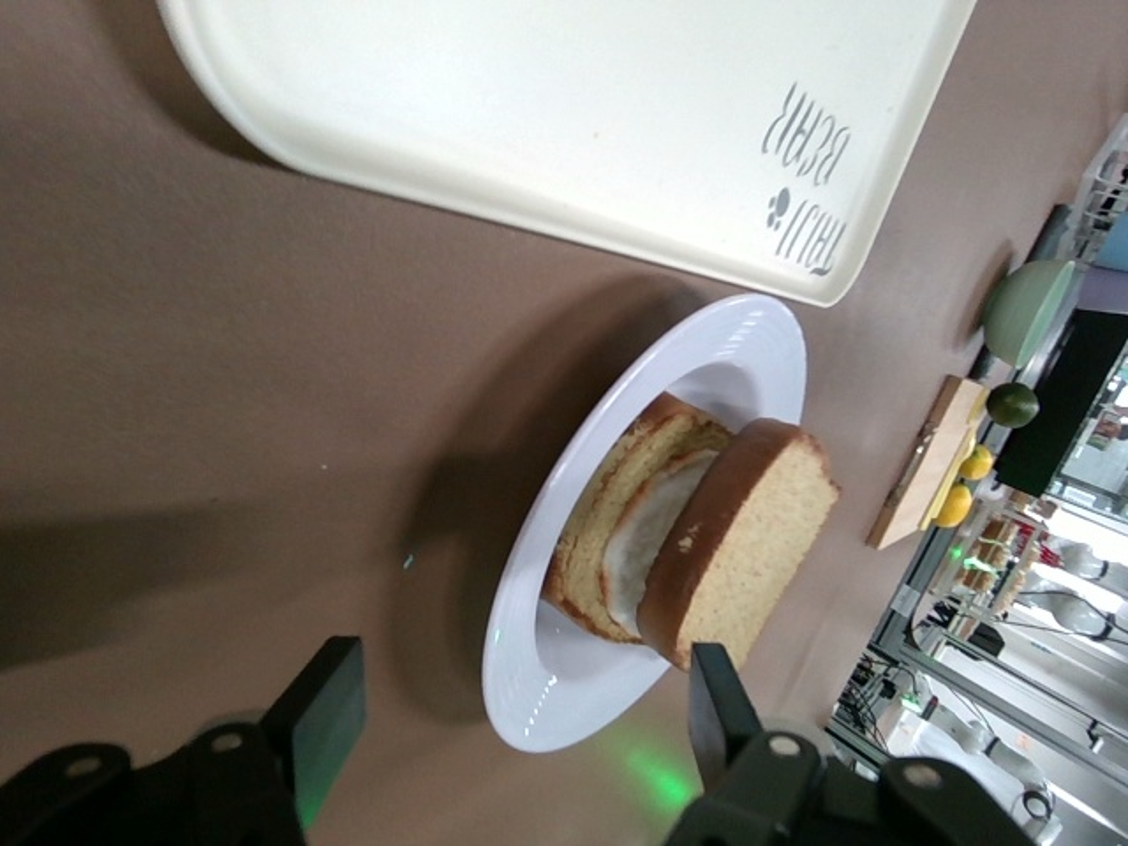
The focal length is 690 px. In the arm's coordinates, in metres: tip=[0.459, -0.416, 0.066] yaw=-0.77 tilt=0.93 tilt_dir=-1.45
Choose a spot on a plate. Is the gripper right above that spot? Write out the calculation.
Plate: pixel (573, 697)
Spot straight below the gripper: (354, 539)
Offset right in the picture ≈ 0.067 m
Offset up in the picture ≈ -0.129 m
Picture right, in the arm's axes = (cos(yaw), sin(yaw)) = (cos(-0.77), sin(-0.77)) = (0.718, -0.696)
Picture up, in the arm's axes = (-sin(yaw), cos(yaw)) = (0.696, 0.718)
Move = offset right * picture right + offset up * picture up = 0.067 * (0.718, -0.696) + (-0.129) * (0.696, 0.718) = (-0.042, -0.139) m
Goal = tip + move = (0.459, -0.416) + (-0.042, -0.139) = (0.417, -0.555) m
Distance to move = sqrt((-0.042)^2 + (-0.139)^2) = 0.145 m
Lined up (within 0.02 m)? 0.145 >= 0.02, so no
